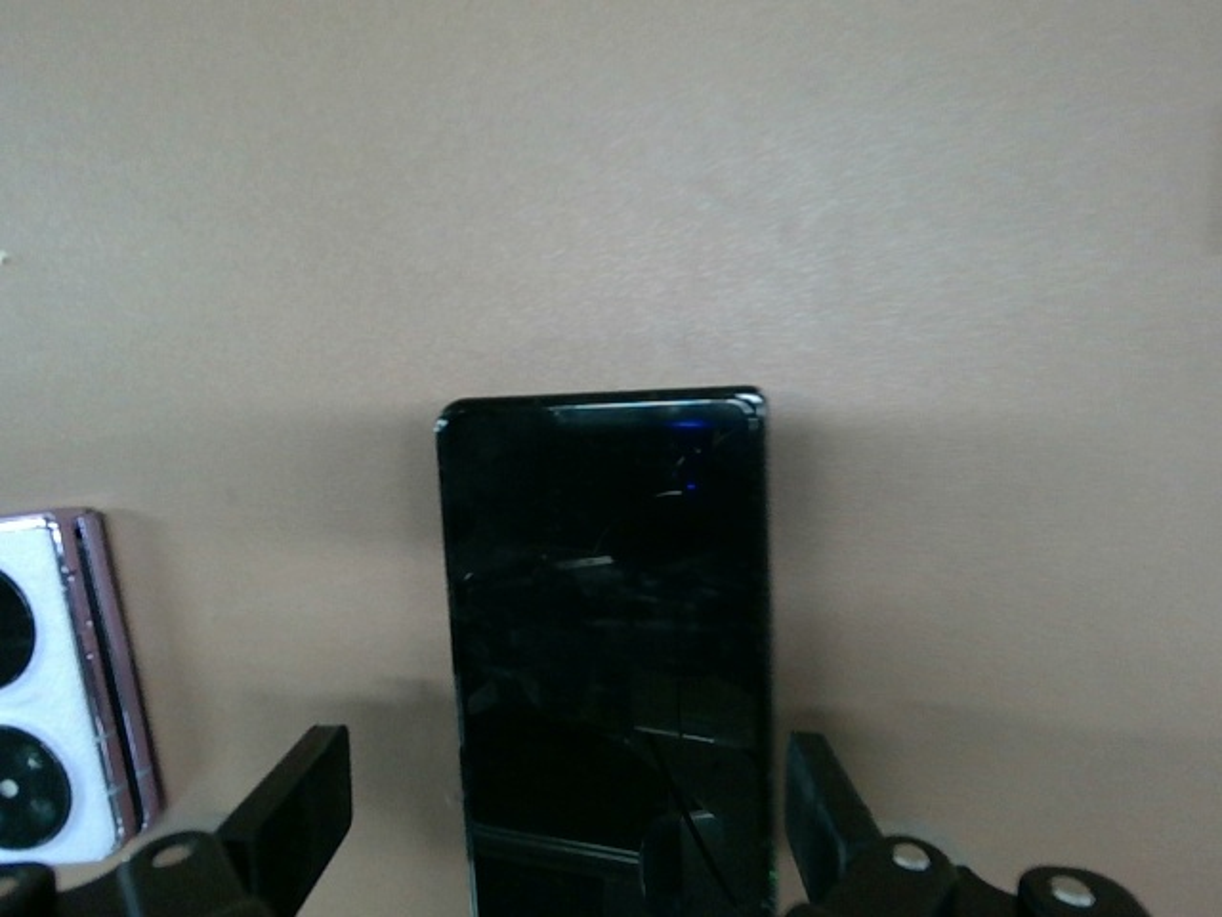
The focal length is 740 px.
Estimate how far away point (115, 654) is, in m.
0.180
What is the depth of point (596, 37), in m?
0.155
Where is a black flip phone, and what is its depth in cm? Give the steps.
Location: (604, 516)
Edge pixels: (454, 657), (769, 651)
Span in pixels = √((769 - 454)² + (657 - 651)²) = 315 px
Real span ≈ 6.9 cm
Depth = focal length · real span / span in pixels = 740 · 6.9 / 315 = 16.2 cm
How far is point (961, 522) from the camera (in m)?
0.160
